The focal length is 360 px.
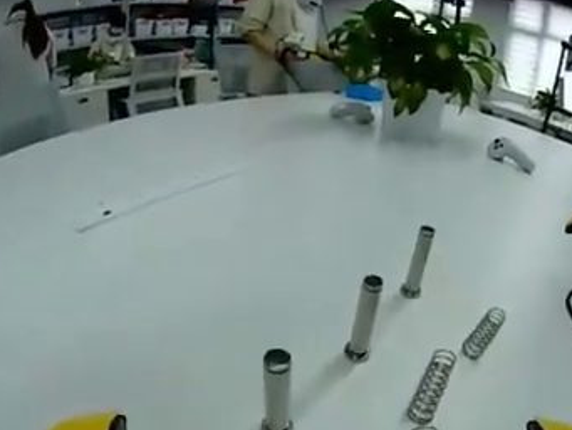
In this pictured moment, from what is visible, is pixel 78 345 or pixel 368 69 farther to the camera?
pixel 368 69

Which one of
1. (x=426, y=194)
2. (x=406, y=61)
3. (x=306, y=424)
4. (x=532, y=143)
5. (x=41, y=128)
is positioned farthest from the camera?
(x=532, y=143)

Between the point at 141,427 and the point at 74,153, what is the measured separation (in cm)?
63.9

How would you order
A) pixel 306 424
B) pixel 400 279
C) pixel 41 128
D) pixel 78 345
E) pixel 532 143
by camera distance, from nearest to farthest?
pixel 306 424 → pixel 78 345 → pixel 400 279 → pixel 41 128 → pixel 532 143

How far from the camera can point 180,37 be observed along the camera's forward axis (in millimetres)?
5069

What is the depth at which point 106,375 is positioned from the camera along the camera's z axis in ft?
0.598

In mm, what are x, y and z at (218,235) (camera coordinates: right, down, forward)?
(-65, 19, 338)

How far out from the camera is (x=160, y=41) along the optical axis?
4894mm

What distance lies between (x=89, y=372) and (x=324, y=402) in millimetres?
147

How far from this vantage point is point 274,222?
1.205 ft

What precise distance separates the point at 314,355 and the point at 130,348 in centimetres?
12.1

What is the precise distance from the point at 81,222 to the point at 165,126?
1.616ft

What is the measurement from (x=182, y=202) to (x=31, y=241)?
0.620 feet

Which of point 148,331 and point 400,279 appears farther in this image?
point 400,279

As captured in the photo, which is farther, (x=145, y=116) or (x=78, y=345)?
(x=145, y=116)

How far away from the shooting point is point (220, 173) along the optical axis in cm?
49.5

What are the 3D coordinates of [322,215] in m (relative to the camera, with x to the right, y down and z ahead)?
(0.040, 0.001, 0.385)

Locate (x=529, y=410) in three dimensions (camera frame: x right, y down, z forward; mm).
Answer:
(147, 117, 154)

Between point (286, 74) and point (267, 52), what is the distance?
0.430 feet

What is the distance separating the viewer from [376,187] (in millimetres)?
476

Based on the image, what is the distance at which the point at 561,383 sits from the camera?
0.168 m

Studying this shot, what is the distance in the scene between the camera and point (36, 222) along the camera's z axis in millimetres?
362

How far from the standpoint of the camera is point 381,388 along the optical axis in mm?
182
